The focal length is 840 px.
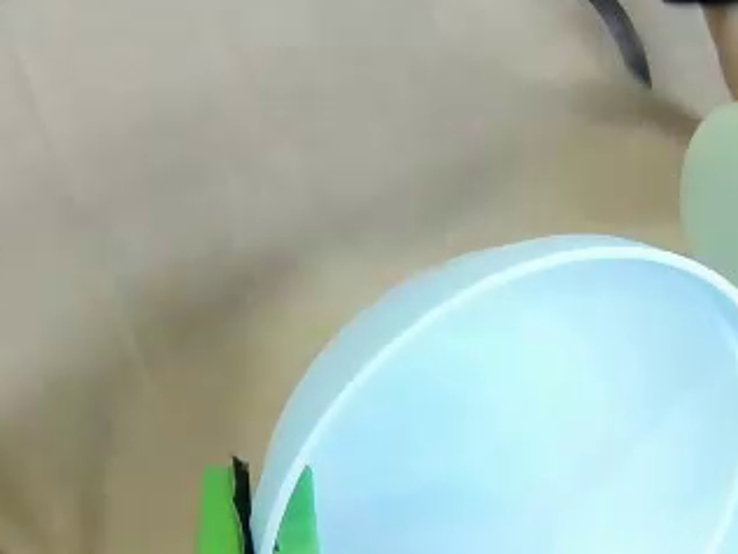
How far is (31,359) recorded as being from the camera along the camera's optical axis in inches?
15.24

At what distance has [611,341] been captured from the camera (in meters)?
0.16

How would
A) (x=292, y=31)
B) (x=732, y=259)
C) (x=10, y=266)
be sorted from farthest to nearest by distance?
(x=292, y=31) > (x=10, y=266) > (x=732, y=259)

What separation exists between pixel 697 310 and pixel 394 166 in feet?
0.99

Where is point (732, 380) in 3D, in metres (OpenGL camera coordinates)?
(0.074, -0.021, -0.161)

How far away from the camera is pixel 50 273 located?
0.39 m

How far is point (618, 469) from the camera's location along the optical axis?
0.17m

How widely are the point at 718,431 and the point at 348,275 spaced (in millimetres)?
286

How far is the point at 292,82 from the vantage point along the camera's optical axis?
1.405 ft

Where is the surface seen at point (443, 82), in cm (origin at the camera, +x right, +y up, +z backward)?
(4.2, 10.7, -45.5)

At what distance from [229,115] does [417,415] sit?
0.29m

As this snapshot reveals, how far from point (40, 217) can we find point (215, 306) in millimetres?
97

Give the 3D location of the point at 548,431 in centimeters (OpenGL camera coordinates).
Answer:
(3.7, -3.1, -16.8)

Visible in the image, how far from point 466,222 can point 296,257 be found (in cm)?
9.7

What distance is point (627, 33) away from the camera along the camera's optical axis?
491mm

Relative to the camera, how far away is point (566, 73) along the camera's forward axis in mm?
480

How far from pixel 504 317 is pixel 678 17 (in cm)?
44.6

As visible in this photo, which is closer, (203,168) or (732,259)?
(732,259)

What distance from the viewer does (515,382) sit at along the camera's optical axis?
0.16m

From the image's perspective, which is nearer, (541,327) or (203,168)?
(541,327)

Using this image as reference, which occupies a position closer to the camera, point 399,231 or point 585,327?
point 585,327

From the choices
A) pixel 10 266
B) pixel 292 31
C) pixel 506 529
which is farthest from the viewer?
pixel 292 31

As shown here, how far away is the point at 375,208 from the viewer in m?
0.44
